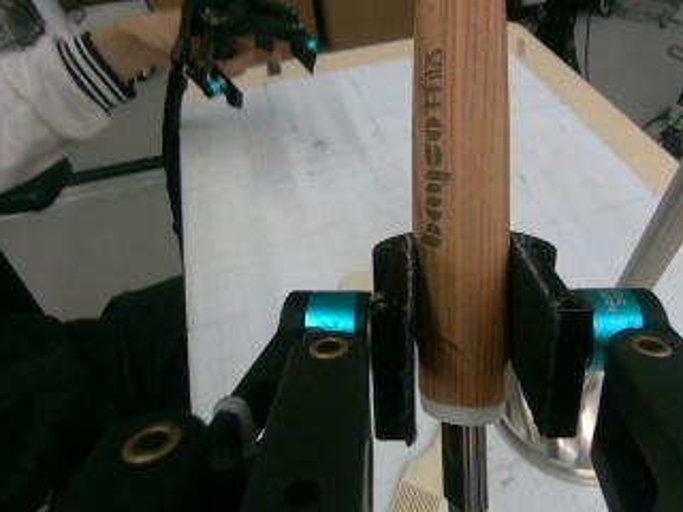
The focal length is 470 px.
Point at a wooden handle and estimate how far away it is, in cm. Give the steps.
Position in the image: (459, 109)
Edge pixels: (415, 213), (509, 213)
Apparent size = 509 − 415 = 94 px
Physical size ≈ 2.0 cm
Distance from the camera = focal length × physical size ÷ apparent size = 470 × 2.0 ÷ 94 = 10.0 cm
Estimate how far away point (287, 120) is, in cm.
62.0
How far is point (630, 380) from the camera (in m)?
0.06
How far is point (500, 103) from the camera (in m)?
0.10
